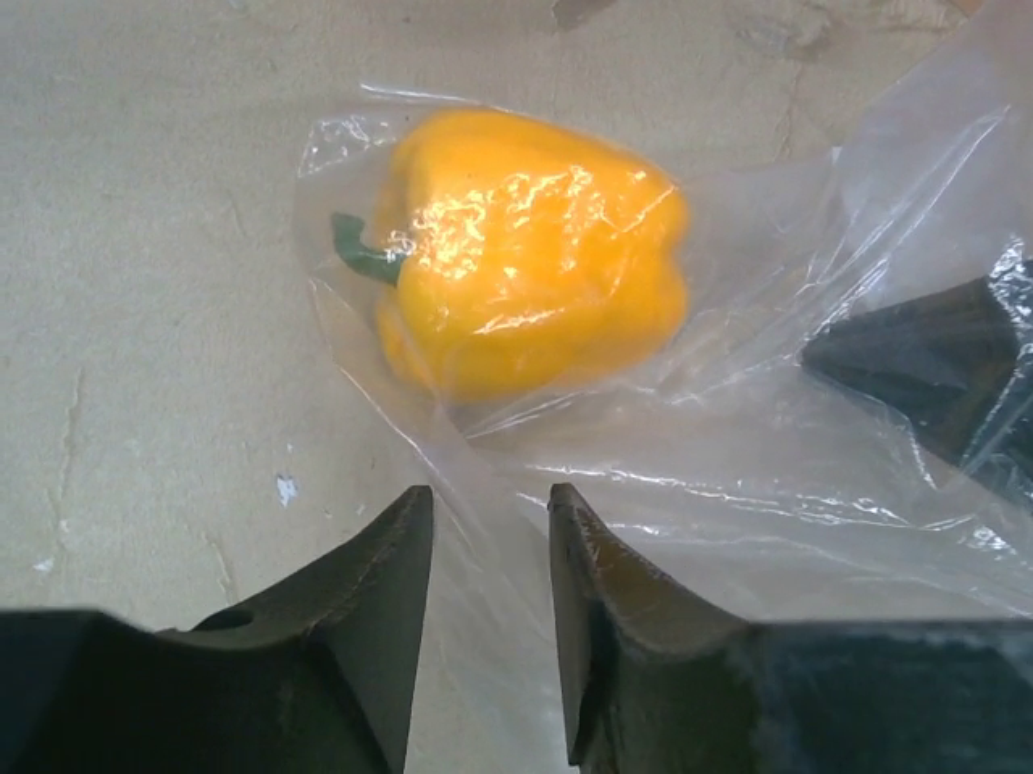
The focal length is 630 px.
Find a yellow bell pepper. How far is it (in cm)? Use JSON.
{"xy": [525, 265], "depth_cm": 14.2}
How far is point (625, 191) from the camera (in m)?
0.149
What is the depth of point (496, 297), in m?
0.141
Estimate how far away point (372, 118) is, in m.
0.199
